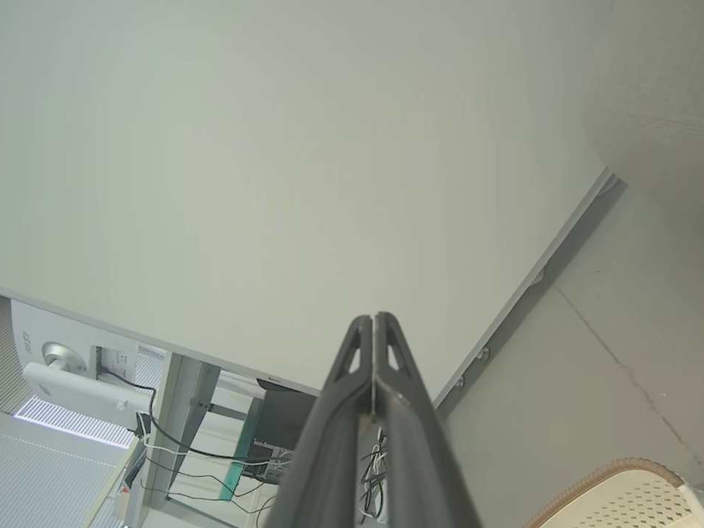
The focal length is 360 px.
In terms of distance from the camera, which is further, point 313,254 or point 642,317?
point 313,254

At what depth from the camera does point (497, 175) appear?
645 millimetres

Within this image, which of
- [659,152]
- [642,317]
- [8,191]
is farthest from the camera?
[8,191]

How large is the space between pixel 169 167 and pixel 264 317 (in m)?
0.341

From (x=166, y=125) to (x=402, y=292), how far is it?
1.734ft

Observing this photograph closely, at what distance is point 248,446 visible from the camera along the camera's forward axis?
54.80 inches

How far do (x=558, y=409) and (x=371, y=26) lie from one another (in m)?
0.705

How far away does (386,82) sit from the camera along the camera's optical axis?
1.891ft

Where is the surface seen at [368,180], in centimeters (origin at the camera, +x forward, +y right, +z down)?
(64.8, 2.9, -14.9)

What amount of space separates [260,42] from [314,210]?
0.910 ft

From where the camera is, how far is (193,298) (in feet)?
2.482

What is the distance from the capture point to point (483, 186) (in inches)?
25.75

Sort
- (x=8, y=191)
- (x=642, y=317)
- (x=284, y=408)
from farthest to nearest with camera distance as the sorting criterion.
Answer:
(x=284, y=408), (x=8, y=191), (x=642, y=317)

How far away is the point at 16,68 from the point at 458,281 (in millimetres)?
847

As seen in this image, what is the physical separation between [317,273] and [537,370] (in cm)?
47.9

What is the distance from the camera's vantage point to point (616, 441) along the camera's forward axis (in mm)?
491

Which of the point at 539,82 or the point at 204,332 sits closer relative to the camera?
the point at 539,82

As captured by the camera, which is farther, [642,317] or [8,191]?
[8,191]

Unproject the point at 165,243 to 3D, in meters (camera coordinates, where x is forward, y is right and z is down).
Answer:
(0.702, -0.357, -0.038)

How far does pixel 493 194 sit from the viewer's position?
661 mm

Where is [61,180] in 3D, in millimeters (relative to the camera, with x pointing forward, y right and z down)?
(648, -515, -148)

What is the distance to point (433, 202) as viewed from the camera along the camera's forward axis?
667mm

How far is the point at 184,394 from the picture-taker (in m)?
1.149
